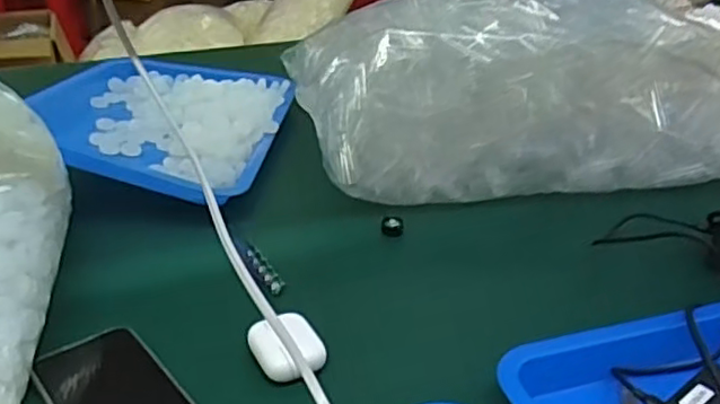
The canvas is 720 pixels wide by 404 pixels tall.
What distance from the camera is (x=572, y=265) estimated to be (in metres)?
0.643

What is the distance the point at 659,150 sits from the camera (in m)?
0.732

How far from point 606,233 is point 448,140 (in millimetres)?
175

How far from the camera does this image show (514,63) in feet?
2.459

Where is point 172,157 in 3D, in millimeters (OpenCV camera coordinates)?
(-206, -49, 784)

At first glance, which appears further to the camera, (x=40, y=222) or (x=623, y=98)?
(x=623, y=98)

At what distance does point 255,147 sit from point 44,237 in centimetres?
30.4

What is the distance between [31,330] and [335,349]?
0.217m

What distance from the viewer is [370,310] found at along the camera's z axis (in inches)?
23.50

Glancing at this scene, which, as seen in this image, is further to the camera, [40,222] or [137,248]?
[137,248]

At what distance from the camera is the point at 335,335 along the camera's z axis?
0.562 m

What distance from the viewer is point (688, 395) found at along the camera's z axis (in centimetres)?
44.4

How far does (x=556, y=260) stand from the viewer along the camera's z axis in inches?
25.73

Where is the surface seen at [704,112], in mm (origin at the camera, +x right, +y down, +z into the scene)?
(358, -93, 742)

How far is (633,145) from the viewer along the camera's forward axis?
729mm

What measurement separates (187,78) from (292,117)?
195mm

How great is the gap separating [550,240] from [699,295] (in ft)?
0.469

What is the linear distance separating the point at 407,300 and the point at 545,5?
41.2 centimetres

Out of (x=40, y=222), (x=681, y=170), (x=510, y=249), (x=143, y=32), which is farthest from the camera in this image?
(x=143, y=32)

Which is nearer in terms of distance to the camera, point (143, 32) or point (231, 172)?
point (231, 172)

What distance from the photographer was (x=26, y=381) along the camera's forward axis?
48.1 centimetres

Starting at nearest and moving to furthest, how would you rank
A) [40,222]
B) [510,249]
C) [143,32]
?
[40,222] < [510,249] < [143,32]

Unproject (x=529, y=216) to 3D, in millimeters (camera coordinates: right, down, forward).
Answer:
(173, 14, 729)
